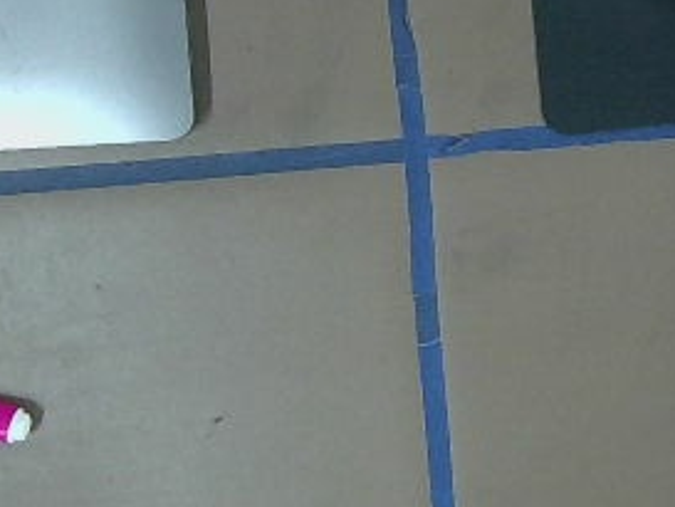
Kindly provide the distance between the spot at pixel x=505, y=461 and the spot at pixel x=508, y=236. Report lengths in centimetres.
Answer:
10.0cm
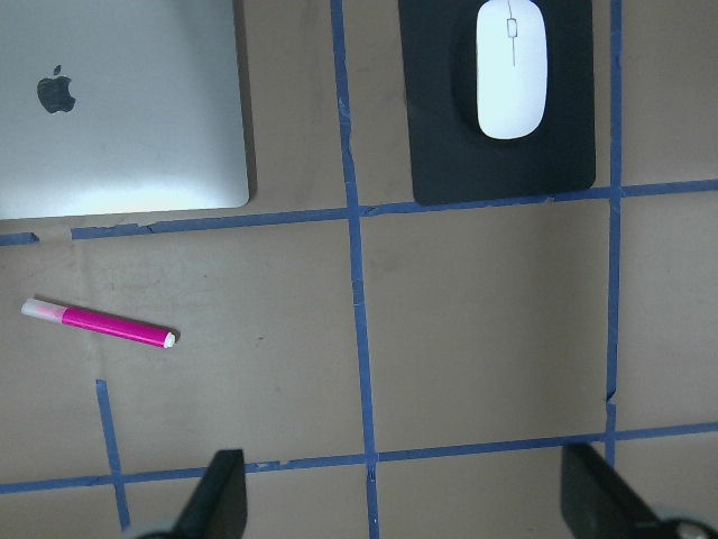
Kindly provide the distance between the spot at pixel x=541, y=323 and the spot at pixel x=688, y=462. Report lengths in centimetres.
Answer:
21.9cm
